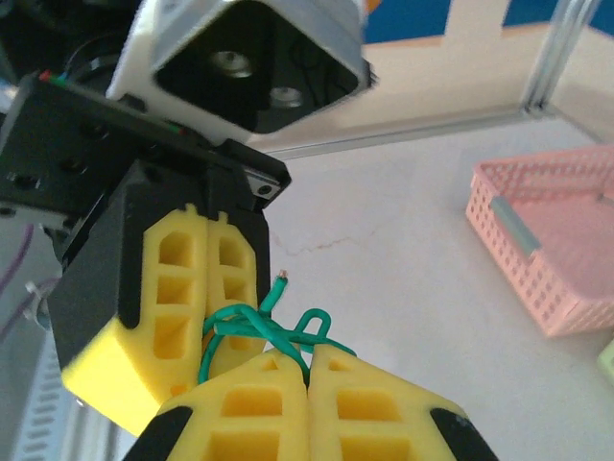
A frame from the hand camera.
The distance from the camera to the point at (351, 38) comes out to 0.091 m.
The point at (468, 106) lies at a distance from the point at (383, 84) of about 0.202 m.
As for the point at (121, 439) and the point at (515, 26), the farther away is the point at (515, 26).
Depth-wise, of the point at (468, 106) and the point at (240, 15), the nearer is the point at (240, 15).
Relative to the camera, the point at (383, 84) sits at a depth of 0.683 m.
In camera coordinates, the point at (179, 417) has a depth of 0.061 m.
